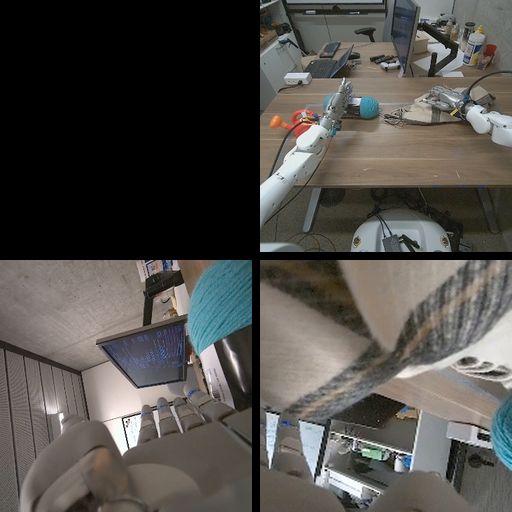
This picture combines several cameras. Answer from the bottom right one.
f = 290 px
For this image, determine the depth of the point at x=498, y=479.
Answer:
2.057 m
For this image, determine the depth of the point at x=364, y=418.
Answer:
0.881 m
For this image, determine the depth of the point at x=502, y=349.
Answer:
0.202 m
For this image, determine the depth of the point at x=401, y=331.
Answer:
0.099 m
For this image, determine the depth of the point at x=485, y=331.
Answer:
0.123 m
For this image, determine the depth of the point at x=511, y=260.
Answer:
0.103 m
